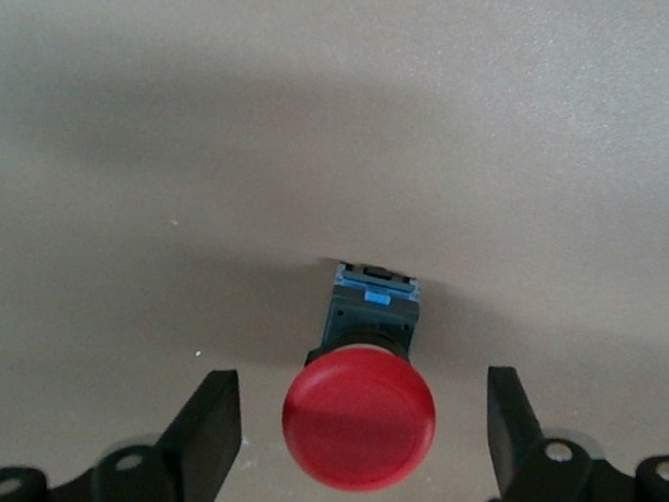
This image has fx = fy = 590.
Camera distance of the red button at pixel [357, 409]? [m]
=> 0.141 m.
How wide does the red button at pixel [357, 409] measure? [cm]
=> 3.7 cm.
